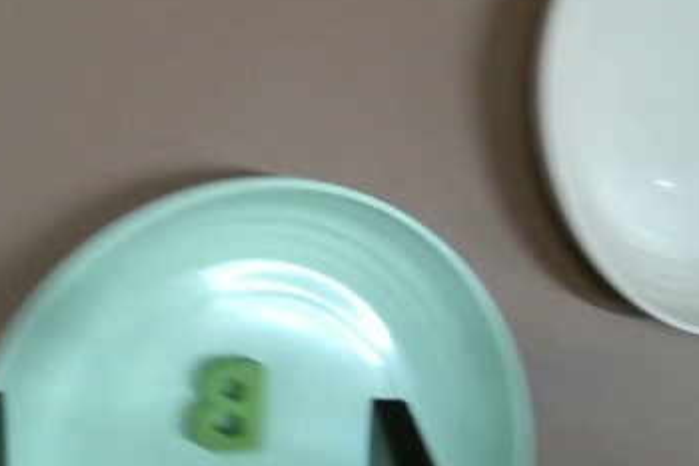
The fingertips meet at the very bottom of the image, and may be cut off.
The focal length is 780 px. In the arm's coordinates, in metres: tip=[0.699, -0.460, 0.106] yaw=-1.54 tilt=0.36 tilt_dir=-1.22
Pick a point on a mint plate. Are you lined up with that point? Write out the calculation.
Mint plate: pixel (430, 307)
Where the gripper would land: (108, 353)
Gap right in the image ~ 0.116 m
Gap up in the image ~ 0.008 m
Image right, in the arm's axes = (cos(yaw), sin(yaw)) = (cos(-1.54), sin(-1.54)) = (0.031, -1.000)
Image up, in the arm's axes = (-sin(yaw), cos(yaw)) = (1.000, 0.031)
Move = gap right * image right + gap up * image up = 0.116 * (0.031, -1.000) + 0.008 * (1.000, 0.031) = (0.012, -0.116) m
Goal = tip + move = (0.699, -0.460) + (0.012, -0.116) = (0.711, -0.576) m
Distance to move = sqrt(0.012**2 + (-0.116)**2) = 0.117 m
Lined up (within 0.02 m)? 0.117 >= 0.02, so no
